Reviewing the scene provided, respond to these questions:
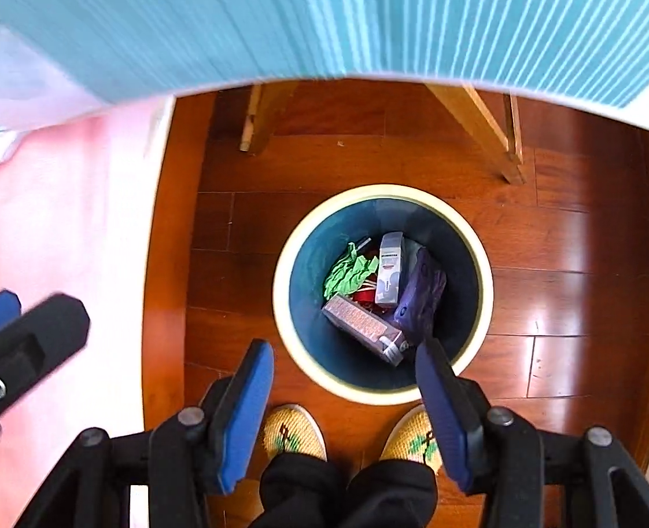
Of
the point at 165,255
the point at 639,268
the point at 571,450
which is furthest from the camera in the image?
the point at 639,268

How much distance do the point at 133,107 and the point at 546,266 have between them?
682 millimetres

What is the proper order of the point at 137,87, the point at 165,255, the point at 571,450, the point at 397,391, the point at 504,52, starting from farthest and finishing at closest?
the point at 165,255, the point at 397,391, the point at 137,87, the point at 504,52, the point at 571,450

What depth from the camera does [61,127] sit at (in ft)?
0.789

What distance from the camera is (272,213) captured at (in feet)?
2.141

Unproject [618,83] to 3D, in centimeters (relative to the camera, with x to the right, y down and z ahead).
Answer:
(10.1, -6.2, 7.8)

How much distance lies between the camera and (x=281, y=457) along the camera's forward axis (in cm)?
55.5

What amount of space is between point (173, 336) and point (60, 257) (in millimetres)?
251

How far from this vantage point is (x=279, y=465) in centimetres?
54.2

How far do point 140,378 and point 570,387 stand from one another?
2.368 feet

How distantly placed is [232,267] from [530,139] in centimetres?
62.7

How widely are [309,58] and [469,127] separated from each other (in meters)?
0.348

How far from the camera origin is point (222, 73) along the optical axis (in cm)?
11.9

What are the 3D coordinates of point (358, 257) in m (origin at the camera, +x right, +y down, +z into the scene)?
(0.051, -0.009, 0.529)

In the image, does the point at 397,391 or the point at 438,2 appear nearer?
the point at 438,2

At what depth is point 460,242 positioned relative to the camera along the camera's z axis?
37.8 centimetres

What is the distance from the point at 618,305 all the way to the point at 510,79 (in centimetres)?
67.2

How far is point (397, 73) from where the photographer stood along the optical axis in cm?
11.3

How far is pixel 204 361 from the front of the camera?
662mm

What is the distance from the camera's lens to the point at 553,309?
0.542m

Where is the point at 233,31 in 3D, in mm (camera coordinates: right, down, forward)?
(-30, -73, 93)

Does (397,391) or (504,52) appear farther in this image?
(397,391)

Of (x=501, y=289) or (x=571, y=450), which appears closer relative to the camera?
(x=571, y=450)
